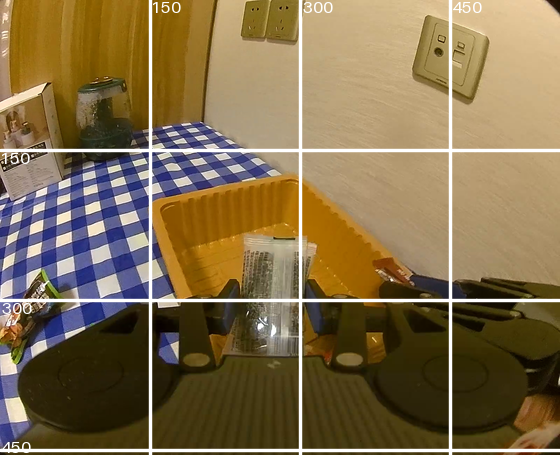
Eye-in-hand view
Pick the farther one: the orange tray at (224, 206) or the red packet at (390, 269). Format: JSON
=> {"value": "orange tray"}
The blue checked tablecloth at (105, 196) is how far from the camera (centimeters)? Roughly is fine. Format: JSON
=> {"value_cm": 37}
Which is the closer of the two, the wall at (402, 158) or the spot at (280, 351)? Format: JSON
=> {"value": "spot at (280, 351)"}
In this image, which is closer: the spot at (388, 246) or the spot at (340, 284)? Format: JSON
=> {"value": "spot at (340, 284)"}
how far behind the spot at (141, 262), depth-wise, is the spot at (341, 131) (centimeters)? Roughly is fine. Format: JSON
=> {"value_cm": 8}
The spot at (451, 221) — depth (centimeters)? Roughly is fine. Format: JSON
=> {"value_cm": 28}
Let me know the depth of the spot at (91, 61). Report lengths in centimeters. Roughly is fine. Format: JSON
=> {"value_cm": 38}
